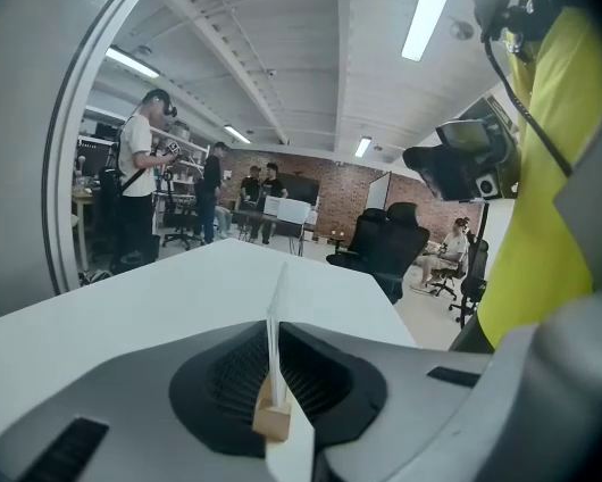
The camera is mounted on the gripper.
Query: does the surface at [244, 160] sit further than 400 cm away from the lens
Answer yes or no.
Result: Yes.
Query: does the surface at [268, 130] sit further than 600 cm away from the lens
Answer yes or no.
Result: No.
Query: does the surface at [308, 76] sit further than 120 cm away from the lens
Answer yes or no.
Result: Yes.
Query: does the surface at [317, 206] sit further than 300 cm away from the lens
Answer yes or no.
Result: Yes.
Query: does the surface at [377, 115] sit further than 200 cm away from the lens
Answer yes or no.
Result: Yes.
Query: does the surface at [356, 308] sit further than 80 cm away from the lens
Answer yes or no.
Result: No.
